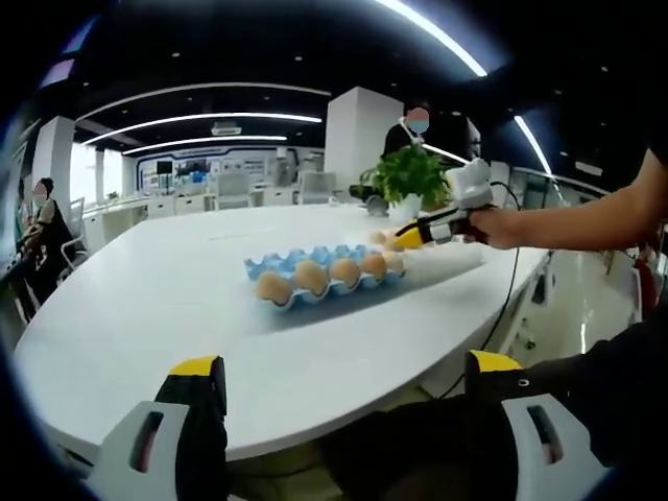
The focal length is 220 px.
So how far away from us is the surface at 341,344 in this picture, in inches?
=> 9
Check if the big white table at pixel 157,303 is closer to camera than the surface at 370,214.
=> yes
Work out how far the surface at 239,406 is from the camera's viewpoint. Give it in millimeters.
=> 135
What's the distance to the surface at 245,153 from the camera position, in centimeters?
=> 666
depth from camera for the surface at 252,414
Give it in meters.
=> 0.13
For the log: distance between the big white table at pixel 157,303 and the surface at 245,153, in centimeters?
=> 797
